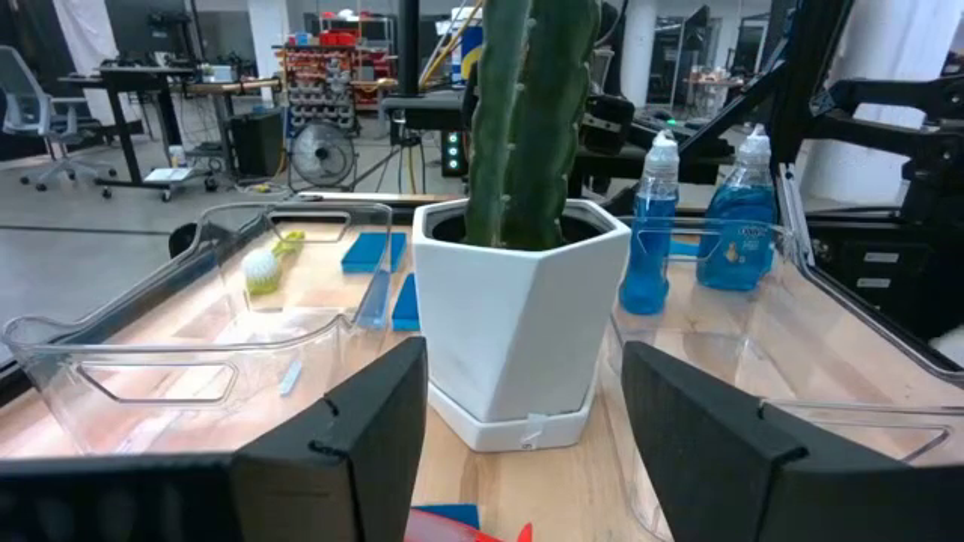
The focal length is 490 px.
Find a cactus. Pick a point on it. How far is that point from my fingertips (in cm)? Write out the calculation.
Where the fingertips would meet: at (531, 359), depth ≈ 11.0 cm
Cactus: at (539, 30), depth ≈ 23.9 cm
Ahead = object depth − fingertip depth = 23.9 − 11.0 = 12.9 cm
Right of the fingertips ≈ 1.7 cm
Down from the fingertips ≈ -13.9 cm
Distance = √(ahead² + right² + down²) = √(12.9² + 1.7² + (-13.9)²) = 19.0 cm
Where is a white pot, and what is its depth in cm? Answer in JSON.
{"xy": [514, 303], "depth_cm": 27.4}
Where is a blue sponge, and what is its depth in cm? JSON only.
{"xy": [359, 262], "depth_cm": 58.1}
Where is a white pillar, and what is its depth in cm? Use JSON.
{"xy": [898, 35], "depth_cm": 299.6}
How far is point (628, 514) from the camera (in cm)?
28.2
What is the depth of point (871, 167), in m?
3.20
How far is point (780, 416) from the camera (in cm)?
7.1
